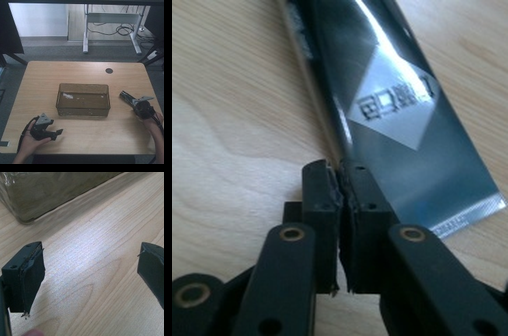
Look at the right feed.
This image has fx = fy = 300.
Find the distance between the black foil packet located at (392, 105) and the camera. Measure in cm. Around 11.6 centimeters.
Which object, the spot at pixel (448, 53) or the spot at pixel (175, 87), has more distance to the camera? The spot at pixel (448, 53).
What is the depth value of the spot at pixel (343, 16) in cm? Around 11.5 centimeters.
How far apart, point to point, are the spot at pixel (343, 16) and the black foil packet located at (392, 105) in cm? Around 3.8 centimeters.
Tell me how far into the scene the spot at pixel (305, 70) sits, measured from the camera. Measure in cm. Around 11.5 centimeters.
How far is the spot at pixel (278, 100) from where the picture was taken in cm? Around 12.5 centimeters.
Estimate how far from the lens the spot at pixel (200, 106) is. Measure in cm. Around 11.5 centimeters.
